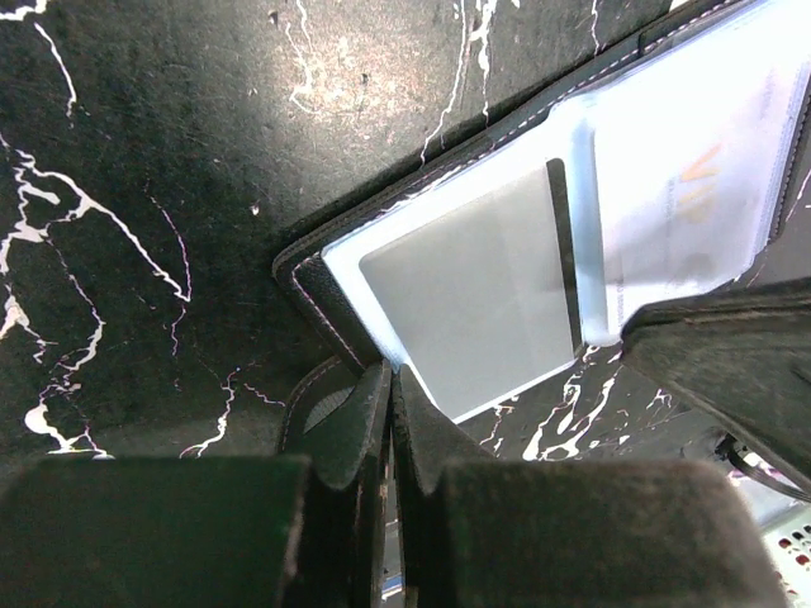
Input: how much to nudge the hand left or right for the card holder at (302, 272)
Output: 0.8 inches to the left
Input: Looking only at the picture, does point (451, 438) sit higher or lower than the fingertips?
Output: lower
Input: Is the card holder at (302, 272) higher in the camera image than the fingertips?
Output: yes
